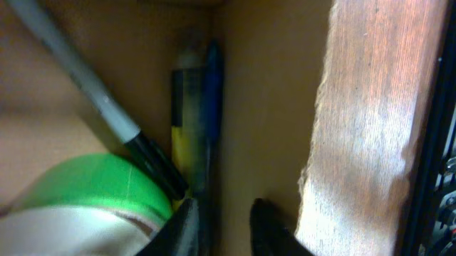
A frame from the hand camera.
Question: Follow the gripper's pointing line: does it get within 1in of the green roll at [97, 180]?
1) No 2) Yes
Answer: 1

Question: Estimate the distance from the camera to the green roll at [97, 180].
1) 7.8in 2) 1.5in 3) 2.6in 4) 4.5in
Answer: 4

